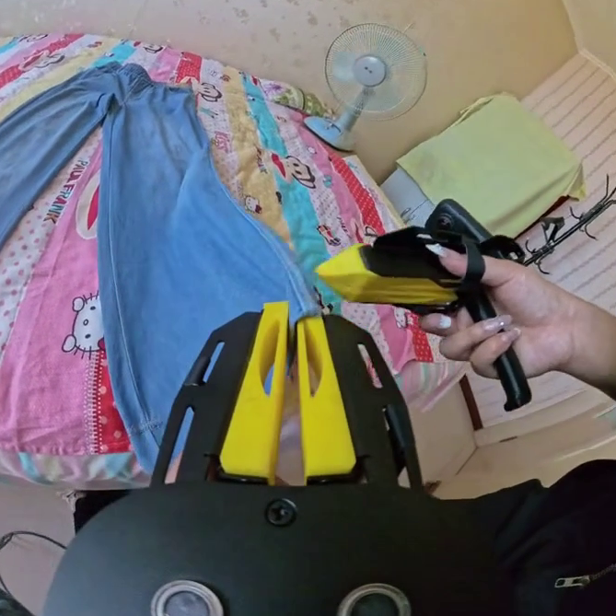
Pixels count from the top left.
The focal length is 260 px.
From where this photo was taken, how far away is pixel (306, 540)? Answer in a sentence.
Pixel (306, 540) lies at roughly 4.0 centimeters from the camera.
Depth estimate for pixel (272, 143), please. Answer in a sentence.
The z-distance from the camera to pixel (272, 143) is 70.1 centimeters.
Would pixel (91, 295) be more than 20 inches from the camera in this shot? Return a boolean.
false
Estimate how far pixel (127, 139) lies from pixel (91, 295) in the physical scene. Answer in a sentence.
Pixel (127, 139) lies at a distance from pixel (91, 295) of about 34.7 centimeters.
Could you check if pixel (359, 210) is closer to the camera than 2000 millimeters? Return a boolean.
true
